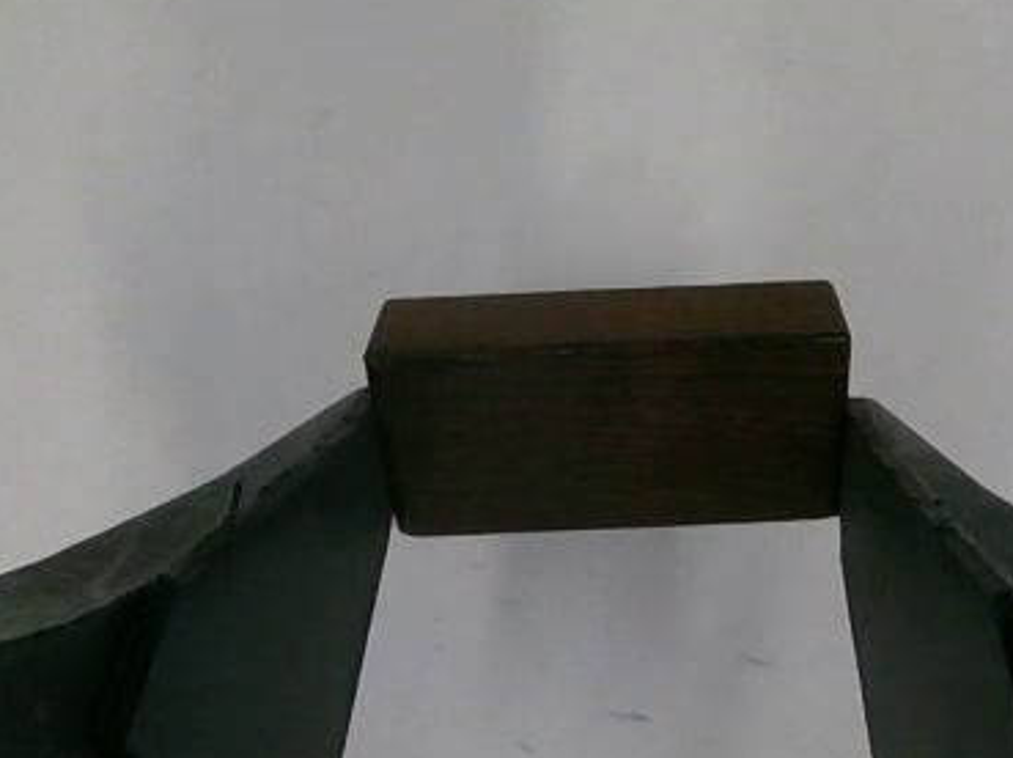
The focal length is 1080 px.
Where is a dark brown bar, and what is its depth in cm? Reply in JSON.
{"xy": [621, 405], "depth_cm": 13.4}
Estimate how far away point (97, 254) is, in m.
0.211
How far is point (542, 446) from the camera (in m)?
0.137
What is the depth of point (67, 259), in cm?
21.0
